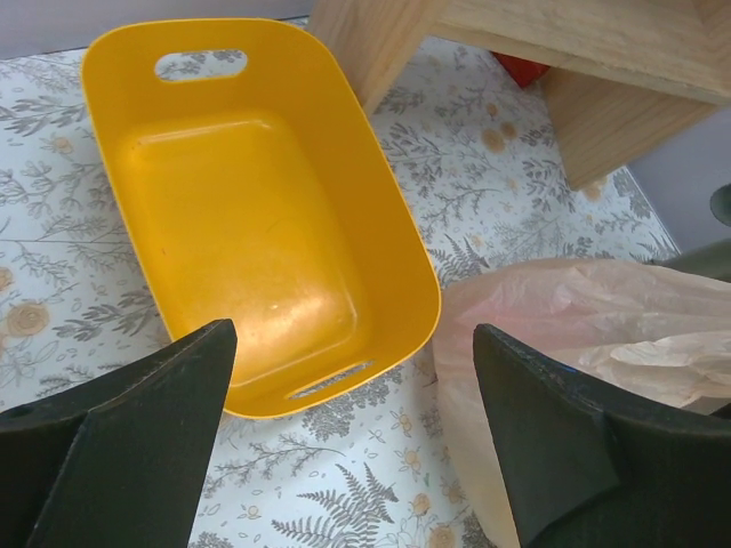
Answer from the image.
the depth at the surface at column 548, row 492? 9cm
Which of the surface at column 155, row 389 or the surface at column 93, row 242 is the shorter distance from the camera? the surface at column 155, row 389
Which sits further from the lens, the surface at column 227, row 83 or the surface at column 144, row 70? the surface at column 227, row 83
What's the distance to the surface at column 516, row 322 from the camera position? 40cm
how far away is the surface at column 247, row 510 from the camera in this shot 37cm
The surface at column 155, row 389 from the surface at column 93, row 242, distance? 35cm
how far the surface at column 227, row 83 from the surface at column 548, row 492 44cm
